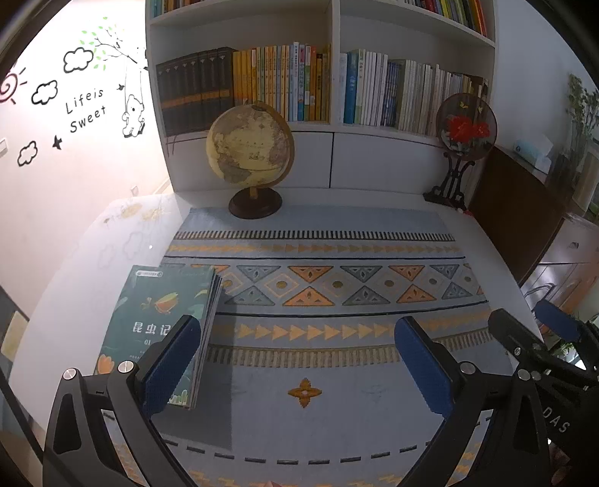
Which is more close to camera, pixel [398, 427] or pixel [439, 141]? Reply in plain English.
Answer:
Should be pixel [398, 427].
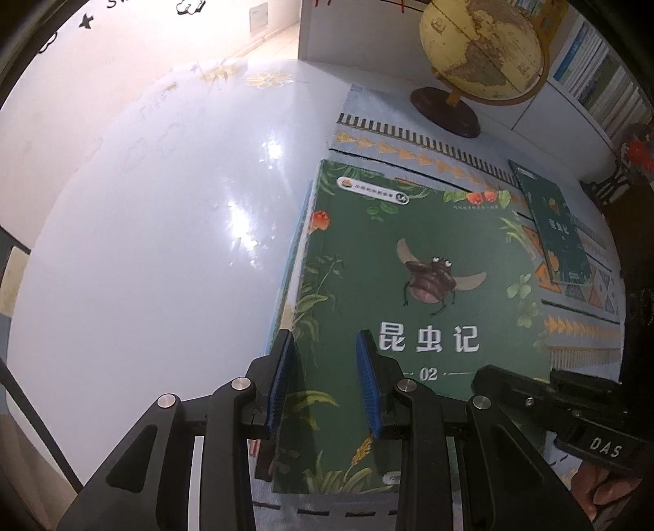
Which is more close to camera, pixel [362, 296] or pixel [266, 268]? Reply in plain English.
Answer:
Should be pixel [362, 296].
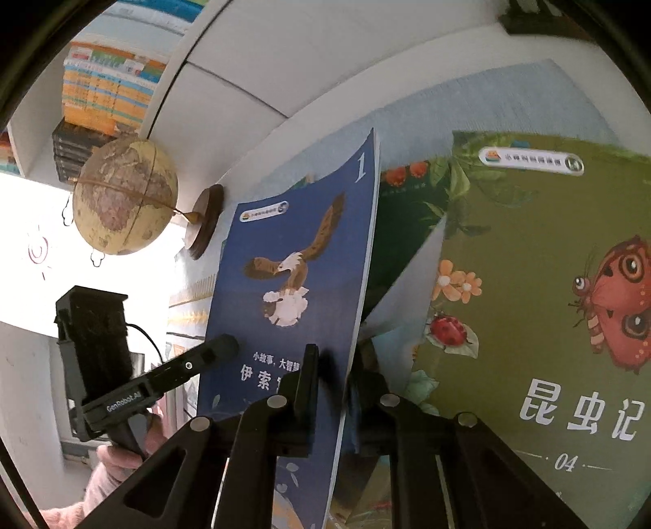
Which is more close to camera, pixel [335, 210] or pixel [310, 130]? Reply in plain English.
Answer:
Should be pixel [335, 210].
